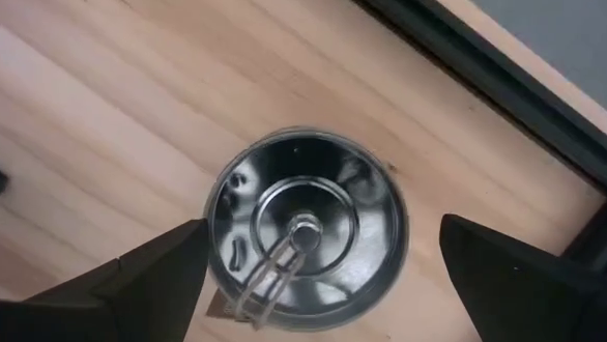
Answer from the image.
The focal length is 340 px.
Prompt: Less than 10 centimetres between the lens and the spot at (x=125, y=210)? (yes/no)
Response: no

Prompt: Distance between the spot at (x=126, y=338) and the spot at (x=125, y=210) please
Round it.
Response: 17 centimetres

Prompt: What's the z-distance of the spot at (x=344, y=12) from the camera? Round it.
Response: 20 centimetres

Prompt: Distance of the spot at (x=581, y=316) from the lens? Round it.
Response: 6 centimetres

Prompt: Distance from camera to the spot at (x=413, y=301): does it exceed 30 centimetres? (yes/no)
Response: no

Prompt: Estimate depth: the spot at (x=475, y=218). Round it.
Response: 22 centimetres

